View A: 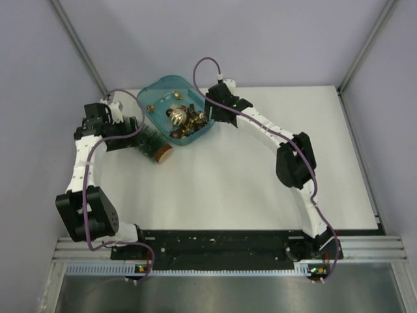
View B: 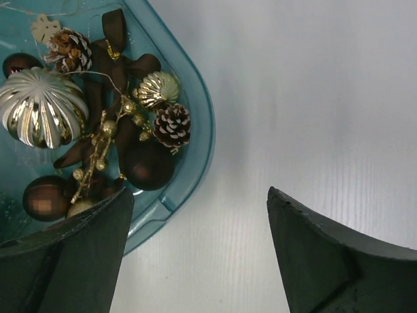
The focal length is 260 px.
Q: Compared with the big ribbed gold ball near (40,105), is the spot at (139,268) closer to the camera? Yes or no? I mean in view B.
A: No.
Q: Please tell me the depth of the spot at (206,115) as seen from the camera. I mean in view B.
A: 26 cm.
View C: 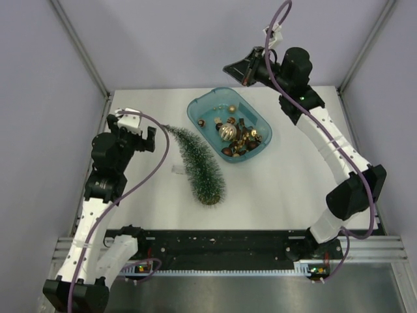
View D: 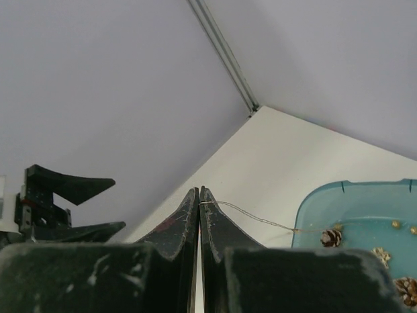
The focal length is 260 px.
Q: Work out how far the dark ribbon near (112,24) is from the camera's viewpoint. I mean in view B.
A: 25 cm.
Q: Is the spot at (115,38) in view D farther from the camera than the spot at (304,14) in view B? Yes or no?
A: Yes.
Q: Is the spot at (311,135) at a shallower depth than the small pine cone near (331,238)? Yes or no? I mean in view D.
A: No.
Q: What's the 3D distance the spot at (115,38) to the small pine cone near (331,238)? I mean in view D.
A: 65 cm.
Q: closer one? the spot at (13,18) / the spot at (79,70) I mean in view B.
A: The spot at (79,70).
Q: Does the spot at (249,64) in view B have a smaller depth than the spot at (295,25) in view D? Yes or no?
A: Yes.
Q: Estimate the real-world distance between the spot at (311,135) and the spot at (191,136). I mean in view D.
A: 37 cm.
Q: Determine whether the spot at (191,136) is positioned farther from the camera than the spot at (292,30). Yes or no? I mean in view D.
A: Yes.
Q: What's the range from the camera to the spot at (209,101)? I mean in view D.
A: 85 cm.
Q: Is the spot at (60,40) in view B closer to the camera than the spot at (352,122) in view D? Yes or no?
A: Yes.
